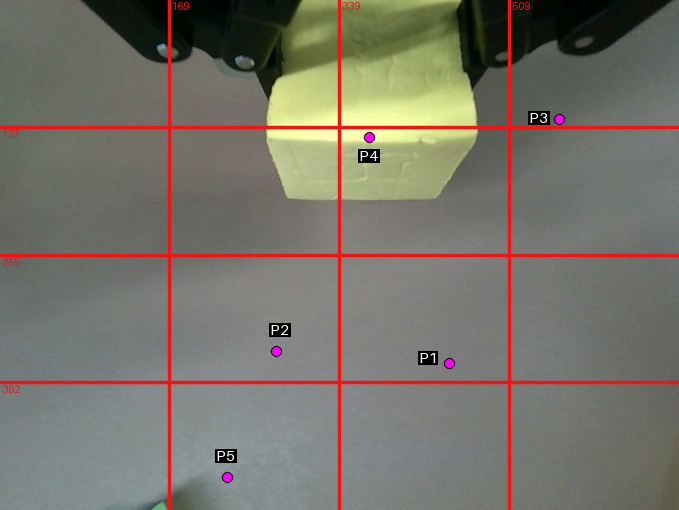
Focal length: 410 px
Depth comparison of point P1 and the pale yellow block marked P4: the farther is point P1.
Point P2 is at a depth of 288 millimeters.
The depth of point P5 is 272 millimeters.
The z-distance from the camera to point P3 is 311 millimeters.
